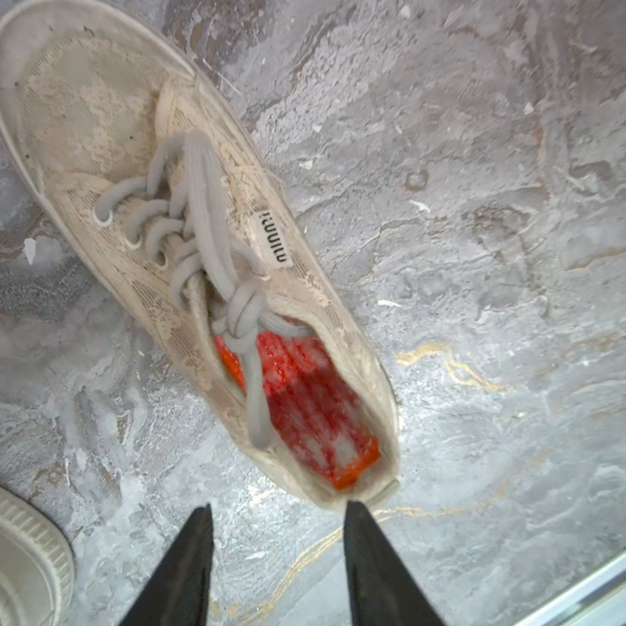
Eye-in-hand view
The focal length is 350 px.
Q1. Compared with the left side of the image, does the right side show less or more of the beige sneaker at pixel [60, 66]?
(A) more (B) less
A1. B

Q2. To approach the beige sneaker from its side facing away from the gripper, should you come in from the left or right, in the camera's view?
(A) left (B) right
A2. A

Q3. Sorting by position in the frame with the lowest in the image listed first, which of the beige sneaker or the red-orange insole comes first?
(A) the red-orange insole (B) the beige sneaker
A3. A

